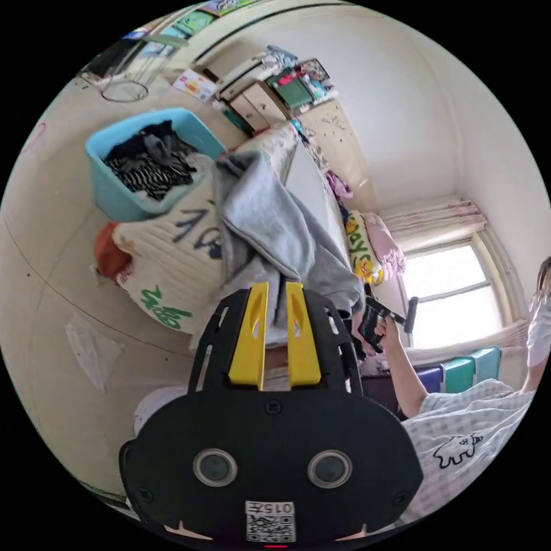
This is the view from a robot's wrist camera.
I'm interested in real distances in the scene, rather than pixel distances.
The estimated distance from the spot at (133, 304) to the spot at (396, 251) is 207.5 centimetres.
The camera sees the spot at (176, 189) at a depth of 46.1 centimetres.
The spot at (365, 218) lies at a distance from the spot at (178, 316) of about 225.2 centimetres.
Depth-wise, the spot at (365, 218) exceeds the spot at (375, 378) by 81.7 centimetres.
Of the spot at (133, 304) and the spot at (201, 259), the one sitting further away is the spot at (133, 304).
